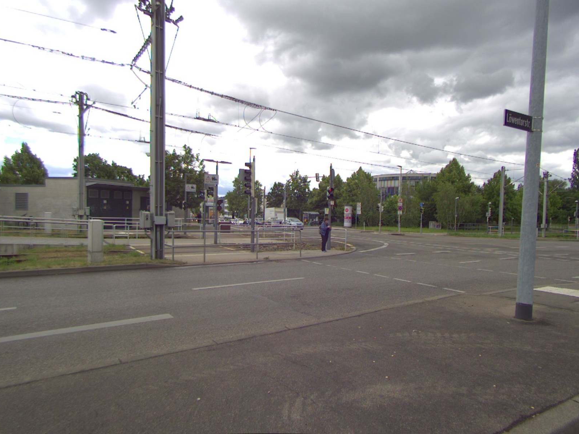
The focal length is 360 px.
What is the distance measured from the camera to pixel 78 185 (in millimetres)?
21414

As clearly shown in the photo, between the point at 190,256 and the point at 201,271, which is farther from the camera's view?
the point at 190,256

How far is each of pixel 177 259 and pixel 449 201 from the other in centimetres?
5370

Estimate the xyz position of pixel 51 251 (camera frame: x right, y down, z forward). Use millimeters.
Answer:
(-8535, 1205, 12321)

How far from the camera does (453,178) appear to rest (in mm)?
66777

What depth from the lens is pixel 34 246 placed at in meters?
13.3

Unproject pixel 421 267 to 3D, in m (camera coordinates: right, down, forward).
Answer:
(3.98, 1.48, 11.05)

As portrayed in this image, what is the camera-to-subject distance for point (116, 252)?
1249 cm

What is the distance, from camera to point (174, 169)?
30.4 m

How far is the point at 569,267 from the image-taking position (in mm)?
12011

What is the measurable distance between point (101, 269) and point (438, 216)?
55998 millimetres

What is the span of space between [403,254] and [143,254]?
1017 cm

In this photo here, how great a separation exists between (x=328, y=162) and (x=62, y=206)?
69.4 feet

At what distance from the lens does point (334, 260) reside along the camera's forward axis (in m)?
12.4

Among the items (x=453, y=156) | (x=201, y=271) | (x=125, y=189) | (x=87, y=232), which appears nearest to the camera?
(x=201, y=271)

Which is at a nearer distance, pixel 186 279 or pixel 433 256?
pixel 186 279

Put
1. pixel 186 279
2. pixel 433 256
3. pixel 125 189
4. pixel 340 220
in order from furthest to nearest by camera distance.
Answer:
pixel 340 220, pixel 125 189, pixel 433 256, pixel 186 279

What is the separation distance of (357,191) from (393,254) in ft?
164

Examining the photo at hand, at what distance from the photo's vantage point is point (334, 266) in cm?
1052

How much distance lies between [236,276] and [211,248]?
725 centimetres

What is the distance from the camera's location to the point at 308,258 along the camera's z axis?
12520 mm

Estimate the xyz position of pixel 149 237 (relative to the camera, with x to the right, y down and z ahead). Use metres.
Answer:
(-4.38, 0.61, 10.88)

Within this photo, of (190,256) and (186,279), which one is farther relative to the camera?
(190,256)
